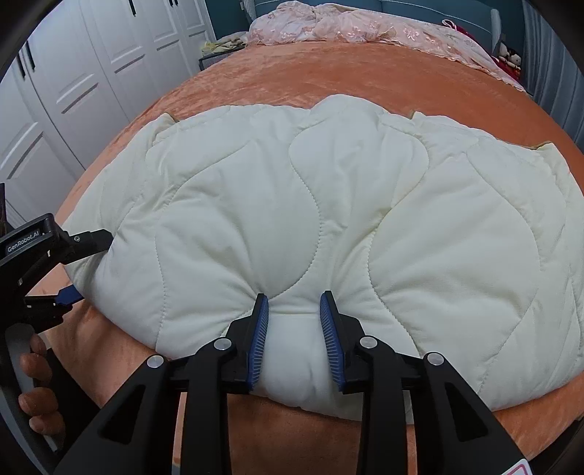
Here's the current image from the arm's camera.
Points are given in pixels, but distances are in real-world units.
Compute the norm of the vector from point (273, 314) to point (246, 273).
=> 26 millimetres
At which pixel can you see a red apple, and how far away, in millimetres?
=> not found
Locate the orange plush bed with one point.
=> (329, 78)
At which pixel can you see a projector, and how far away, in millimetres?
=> not in view
